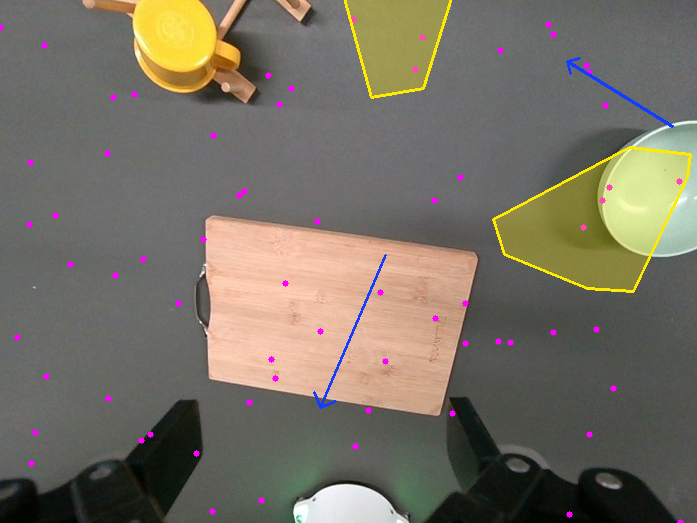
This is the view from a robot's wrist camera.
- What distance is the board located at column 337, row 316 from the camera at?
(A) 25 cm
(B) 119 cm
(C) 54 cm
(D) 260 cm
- (C) 54 cm
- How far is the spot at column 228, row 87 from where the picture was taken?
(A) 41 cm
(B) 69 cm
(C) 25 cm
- (A) 41 cm
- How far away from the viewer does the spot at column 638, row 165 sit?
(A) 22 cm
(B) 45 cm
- (B) 45 cm
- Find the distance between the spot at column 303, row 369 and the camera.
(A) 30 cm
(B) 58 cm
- (B) 58 cm
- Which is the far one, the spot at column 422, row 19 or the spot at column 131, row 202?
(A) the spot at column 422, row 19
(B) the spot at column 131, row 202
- (B) the spot at column 131, row 202
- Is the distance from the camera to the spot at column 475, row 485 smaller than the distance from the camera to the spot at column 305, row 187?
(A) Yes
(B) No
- (A) Yes
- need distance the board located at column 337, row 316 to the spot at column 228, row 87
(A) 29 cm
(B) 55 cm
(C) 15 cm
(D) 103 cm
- (A) 29 cm
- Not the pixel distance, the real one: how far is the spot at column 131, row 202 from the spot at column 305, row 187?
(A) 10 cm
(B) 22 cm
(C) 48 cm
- (B) 22 cm
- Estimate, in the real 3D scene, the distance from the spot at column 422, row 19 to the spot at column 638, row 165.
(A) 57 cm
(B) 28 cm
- (B) 28 cm
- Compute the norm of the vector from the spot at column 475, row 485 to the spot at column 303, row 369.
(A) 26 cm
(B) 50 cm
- (B) 50 cm
